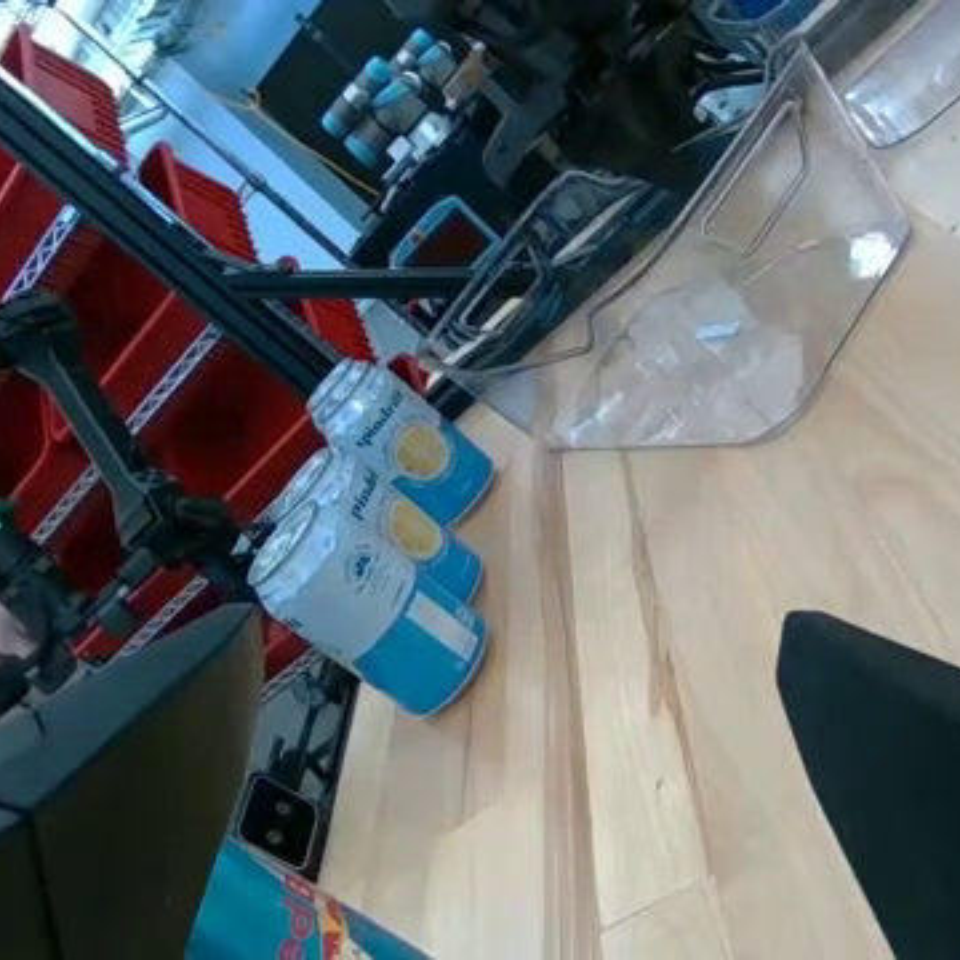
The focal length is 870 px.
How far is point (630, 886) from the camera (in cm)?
28.6
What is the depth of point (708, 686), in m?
0.319
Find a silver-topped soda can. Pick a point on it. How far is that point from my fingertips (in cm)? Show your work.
Where the fingertips would meet: at (526, 631), depth ≈ 10.9 cm
Silver-topped soda can: at (342, 588), depth ≈ 42.7 cm
Ahead = object depth - fingertip depth = 42.7 - 10.9 = 31.8 cm
Right of the fingertips ≈ -6.0 cm
Down from the fingertips ≈ 3.3 cm
Distance = sqrt(ahead^2 + right^2 + down^2) = sqrt(31.8^2 + (-6.0)^2 + 3.3^2) = 32.5 cm
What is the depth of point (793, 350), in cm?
42.1
